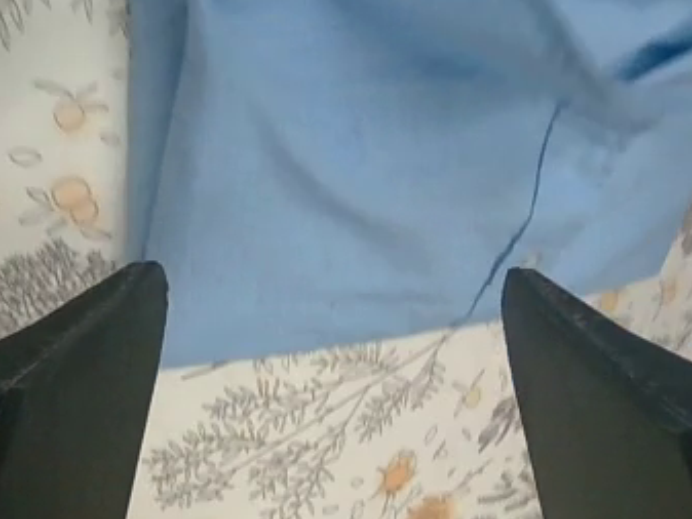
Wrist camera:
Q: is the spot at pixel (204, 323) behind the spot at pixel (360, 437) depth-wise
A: no
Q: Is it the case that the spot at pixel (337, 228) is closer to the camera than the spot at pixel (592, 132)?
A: yes
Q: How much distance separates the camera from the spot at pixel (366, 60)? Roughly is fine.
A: Depth: 239 millimeters.
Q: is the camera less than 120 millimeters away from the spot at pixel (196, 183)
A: no
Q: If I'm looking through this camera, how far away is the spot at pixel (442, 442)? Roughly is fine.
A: Somewhere near 369 millimeters.
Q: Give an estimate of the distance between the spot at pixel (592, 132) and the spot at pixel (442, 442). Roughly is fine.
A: approx 152 millimeters
